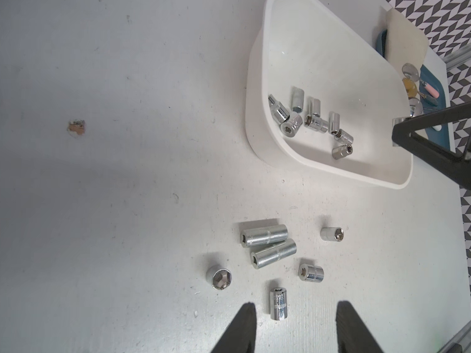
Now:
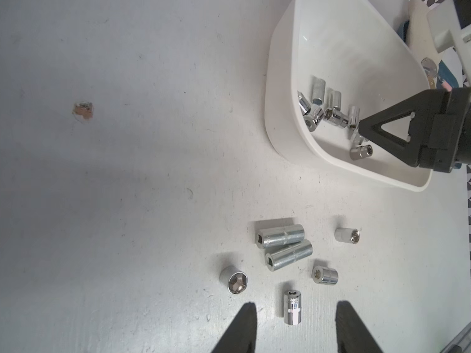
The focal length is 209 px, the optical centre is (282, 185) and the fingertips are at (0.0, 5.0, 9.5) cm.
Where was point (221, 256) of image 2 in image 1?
[207, 256]
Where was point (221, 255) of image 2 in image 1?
[207, 255]
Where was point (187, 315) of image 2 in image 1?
[175, 311]
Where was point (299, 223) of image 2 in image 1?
[283, 224]
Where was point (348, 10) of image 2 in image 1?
[319, 25]
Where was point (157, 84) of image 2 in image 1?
[143, 101]
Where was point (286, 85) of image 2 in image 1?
[259, 96]
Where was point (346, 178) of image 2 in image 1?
[329, 180]
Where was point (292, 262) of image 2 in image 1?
[276, 260]
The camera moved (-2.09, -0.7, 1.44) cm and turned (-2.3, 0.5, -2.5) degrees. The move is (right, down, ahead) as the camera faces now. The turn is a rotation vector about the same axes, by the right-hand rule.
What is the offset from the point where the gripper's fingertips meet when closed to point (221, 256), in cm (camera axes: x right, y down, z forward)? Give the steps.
In image 1: (207, 256)
Lens distortion: small
Corrected for the turn = (207, 256) rotated by (2.3, -0.5, 2.5) degrees = (203, 244)
Disparity in x = 203 - 221 = -18 px
Pixels from centre = 203 - 282 = -79 px
Depth = (focal length · move right - pixels from centre · move ahead) / disparity = (209 · (-2.09) - (-79) · 1.44) / (-18) = (-436.81 - (-113.76)) / (-18) = -323.05 / (-18) = 17.9 cm
Right of the camera ≈ -5.2 cm
Down from the camera ≈ 5.7 cm
From the fingertips = (right, down, depth) - fingertips = (-5.2, 5.7, 17.9) - (0.0, 5.0, 9.5) = (-5.2, 0.7, 8.4) cm
Would the fingertips close on that exact spot? no
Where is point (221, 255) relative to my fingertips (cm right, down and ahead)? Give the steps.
In image 1: (207, 255)
Lens distortion: small
Corrected for the turn = (207, 255) rotated by (2.3, -0.5, 2.5) degrees = (203, 243)
Disparity in x = 203 - 221 = -18 px
Pixels from centre = 203 - 282 = -79 px
Depth = (focal length · move right - pixels from centre · move ahead) / disparity = (209 · (-2.09) - (-79) · 1.44) / (-18) = (-436.81 - (-113.76)) / (-18) = -323.05 / (-18) = 17.9 cm
Right of the camera ≈ -5.2 cm
Down from the camera ≈ 5.7 cm
From the fingertips = (right, down, depth) - fingertips = (-5.2, 5.7, 17.9) - (0.0, 5.0, 9.5) = (-5.2, 0.7, 8.4) cm
Would the fingertips close on that exact spot? no
